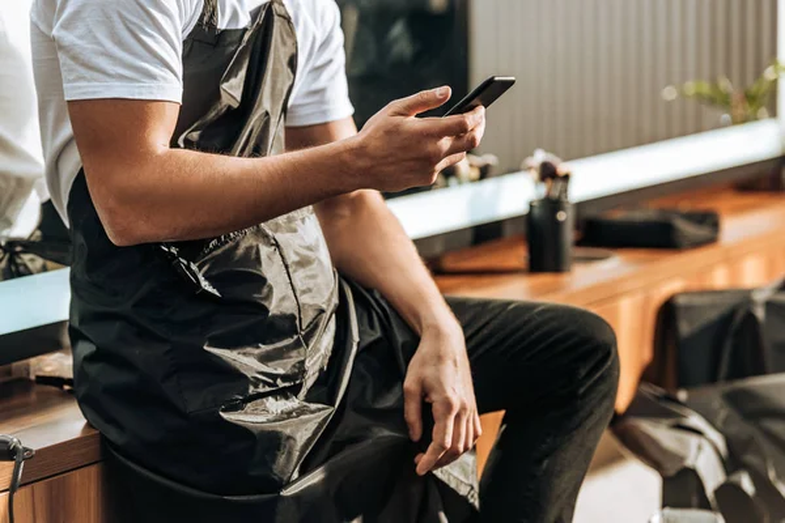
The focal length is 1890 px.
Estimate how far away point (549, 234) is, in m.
3.23
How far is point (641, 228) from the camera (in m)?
3.52
